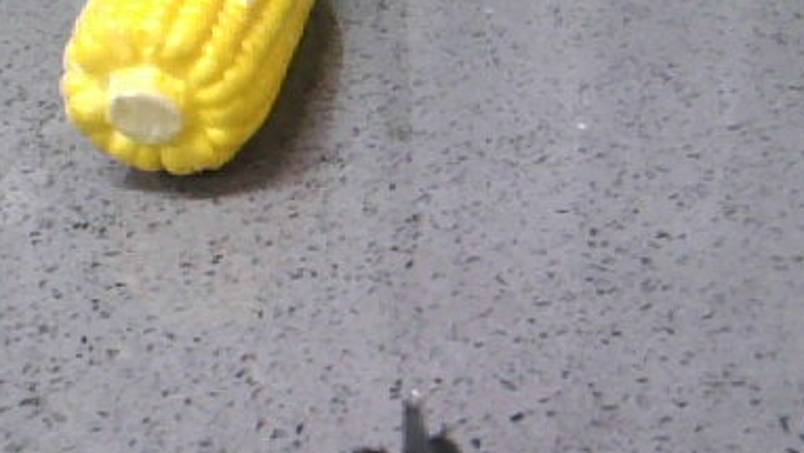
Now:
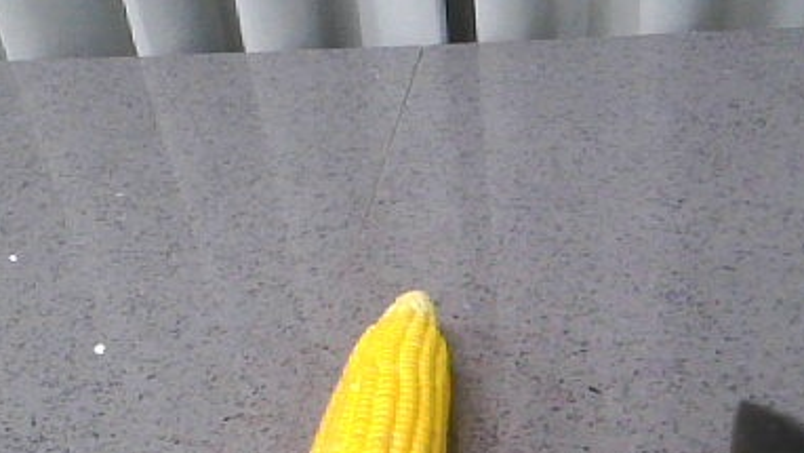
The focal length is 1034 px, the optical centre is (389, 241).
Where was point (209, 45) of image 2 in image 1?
out of view
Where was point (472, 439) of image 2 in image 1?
[355, 6]
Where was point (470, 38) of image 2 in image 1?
out of view
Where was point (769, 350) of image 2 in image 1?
out of view
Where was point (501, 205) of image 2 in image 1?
out of view
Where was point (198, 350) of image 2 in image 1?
out of view
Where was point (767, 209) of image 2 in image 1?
out of view
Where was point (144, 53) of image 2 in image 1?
out of view
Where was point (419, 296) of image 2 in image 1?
out of view
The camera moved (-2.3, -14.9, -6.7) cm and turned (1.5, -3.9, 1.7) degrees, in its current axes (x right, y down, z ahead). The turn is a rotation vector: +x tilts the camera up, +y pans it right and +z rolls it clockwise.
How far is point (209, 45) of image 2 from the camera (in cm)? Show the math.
Match in image 1: out of view, so can't triangulate
Depth by eye ≈ 80.7 cm
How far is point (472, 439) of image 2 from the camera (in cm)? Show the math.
Match in image 1: (355, 6)
Lens distortion: small
Corrected for the turn = (355, 6) rotated by (-1.5, 3.9, -1.7) degrees = (419, 34)
Parallax in y = 34 - 439 = -405 px
Pixels from centre = 34 - 241 = -207 px
Depth = (focal length × move down - pixels from centre × move ahead) / parallax = (1034 × (-14.9) - (-207) × (-6.7)) / (-405) = (-15406.6 - 1386.9) / (-405) = -16793.5 / (-405) = 41.5 cm
